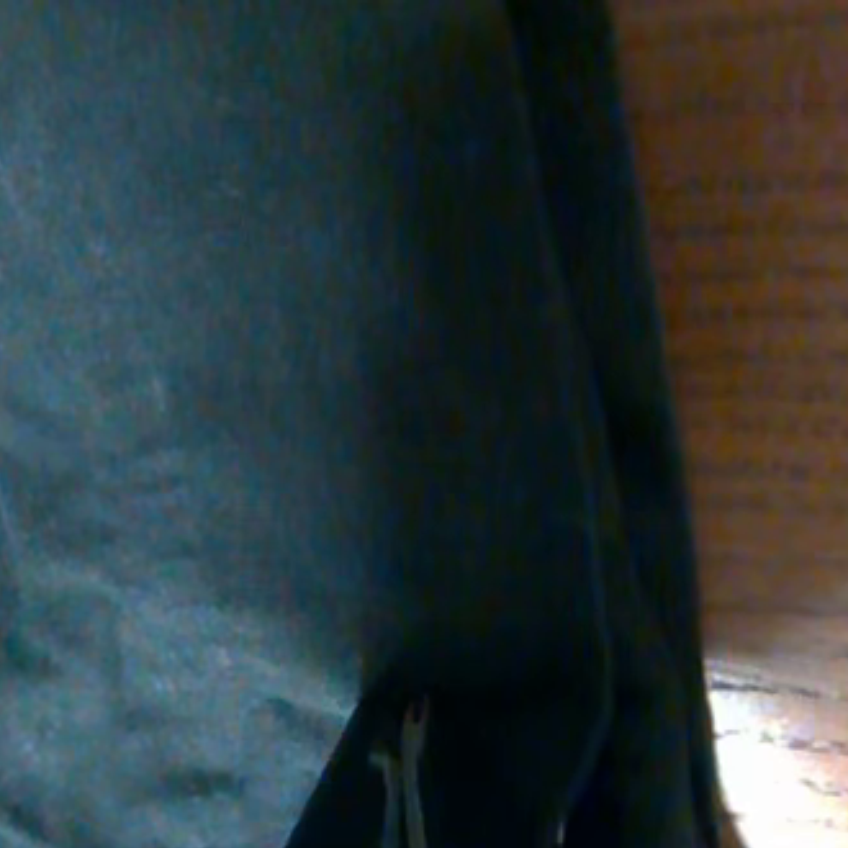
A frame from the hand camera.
Q1. What's the distance from the claw tips to the dark cloth seen at (96, 463)?
[A] 149mm
[B] 50mm
[C] 29mm
[D] 86mm
A1. B

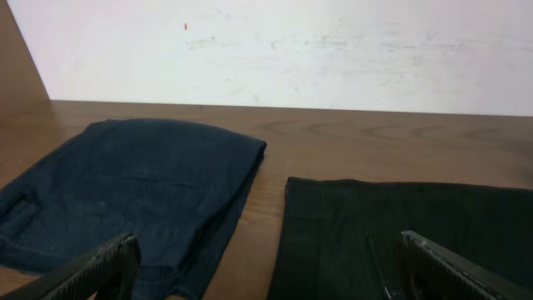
Q2. What's the distance from the claw tips to the navy garment seen at (133, 192)?
[A] 489mm
[B] 1831mm
[C] 253mm
[D] 946mm
A2. C

